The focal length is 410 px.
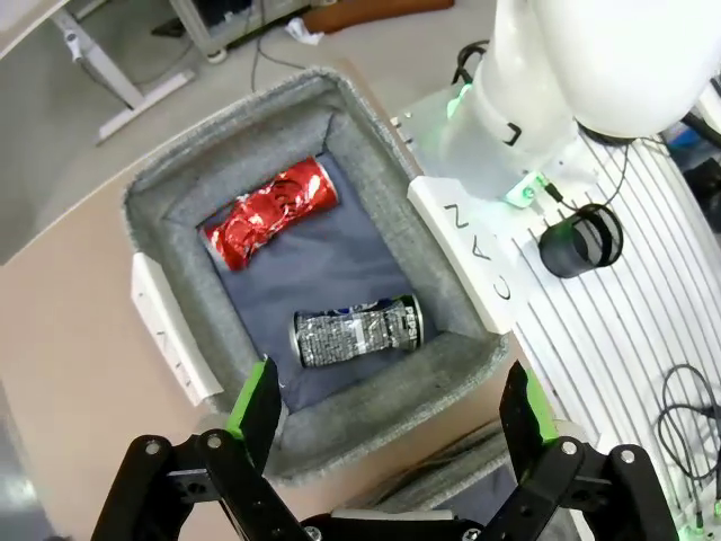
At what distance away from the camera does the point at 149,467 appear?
0.277ft

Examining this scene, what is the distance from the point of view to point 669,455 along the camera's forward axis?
48.1 centimetres

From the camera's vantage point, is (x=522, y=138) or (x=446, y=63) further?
(x=446, y=63)

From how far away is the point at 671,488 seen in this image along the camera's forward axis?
47.0 centimetres

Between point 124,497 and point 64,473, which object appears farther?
point 64,473

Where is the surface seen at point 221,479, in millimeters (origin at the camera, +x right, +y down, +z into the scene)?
(-32, 47, 84)

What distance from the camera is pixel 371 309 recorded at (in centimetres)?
34.7

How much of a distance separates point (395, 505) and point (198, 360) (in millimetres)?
197

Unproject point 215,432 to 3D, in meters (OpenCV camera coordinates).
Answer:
(-0.039, 0.042, 0.101)

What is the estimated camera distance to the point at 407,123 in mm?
549

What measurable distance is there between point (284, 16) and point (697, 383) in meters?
1.792

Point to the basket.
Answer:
(372, 135)

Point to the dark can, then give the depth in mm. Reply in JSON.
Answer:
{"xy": [358, 329], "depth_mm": 341}

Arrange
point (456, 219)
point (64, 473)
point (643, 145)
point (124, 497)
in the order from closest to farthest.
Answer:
point (124, 497) < point (456, 219) < point (64, 473) < point (643, 145)

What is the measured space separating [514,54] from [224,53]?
1.503 meters

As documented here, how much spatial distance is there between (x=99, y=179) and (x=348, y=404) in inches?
59.89

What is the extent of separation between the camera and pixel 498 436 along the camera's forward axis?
1.098ft

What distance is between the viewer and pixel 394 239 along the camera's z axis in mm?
383

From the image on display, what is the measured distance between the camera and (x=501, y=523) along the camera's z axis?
70 mm
